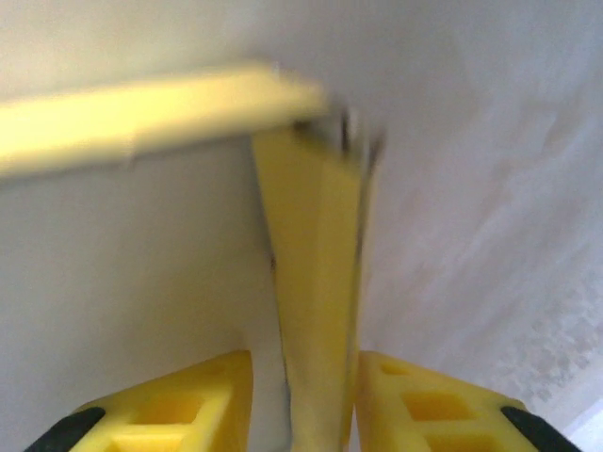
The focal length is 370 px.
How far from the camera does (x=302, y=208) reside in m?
0.064

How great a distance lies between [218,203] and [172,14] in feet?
0.103

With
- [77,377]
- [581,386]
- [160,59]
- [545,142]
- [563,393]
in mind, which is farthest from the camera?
[581,386]

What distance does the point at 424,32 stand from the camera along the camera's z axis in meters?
0.068

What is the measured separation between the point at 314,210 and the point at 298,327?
0.117 ft

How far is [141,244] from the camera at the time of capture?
0.068 m

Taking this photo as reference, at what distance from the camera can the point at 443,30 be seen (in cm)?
6.9

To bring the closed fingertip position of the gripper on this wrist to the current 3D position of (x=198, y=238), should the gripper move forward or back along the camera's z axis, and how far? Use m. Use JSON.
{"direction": "back", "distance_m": 0.021}

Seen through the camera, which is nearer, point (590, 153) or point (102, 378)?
point (102, 378)

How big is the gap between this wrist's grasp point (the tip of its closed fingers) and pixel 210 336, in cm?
2.5

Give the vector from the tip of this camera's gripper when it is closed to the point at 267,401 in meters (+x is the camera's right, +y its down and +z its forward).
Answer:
(-0.011, 0.019, 0.023)

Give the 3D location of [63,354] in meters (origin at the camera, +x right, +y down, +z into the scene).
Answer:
(-0.048, 0.025, 0.073)

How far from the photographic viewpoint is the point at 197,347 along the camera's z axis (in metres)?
0.089

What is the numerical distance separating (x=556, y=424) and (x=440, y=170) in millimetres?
426

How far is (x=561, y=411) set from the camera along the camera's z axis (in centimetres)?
35.1

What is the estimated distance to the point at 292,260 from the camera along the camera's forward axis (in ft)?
0.246

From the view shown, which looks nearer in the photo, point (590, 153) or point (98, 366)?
point (98, 366)

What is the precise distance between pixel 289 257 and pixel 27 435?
0.232 ft

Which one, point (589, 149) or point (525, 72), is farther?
point (589, 149)

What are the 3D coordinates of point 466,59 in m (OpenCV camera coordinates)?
(0.034, -0.035, 0.076)

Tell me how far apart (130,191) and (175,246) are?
0.047 feet

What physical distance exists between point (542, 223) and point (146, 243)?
0.422 ft

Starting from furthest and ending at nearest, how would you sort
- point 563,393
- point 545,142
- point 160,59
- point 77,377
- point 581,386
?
point 581,386 → point 563,393 → point 545,142 → point 77,377 → point 160,59

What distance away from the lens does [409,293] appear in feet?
0.382

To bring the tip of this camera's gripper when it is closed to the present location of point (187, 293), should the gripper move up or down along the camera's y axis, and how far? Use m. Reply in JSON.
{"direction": "up", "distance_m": 0.022}

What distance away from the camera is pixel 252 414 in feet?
0.382

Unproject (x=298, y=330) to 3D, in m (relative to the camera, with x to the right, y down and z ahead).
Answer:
(-0.001, 0.024, 0.087)
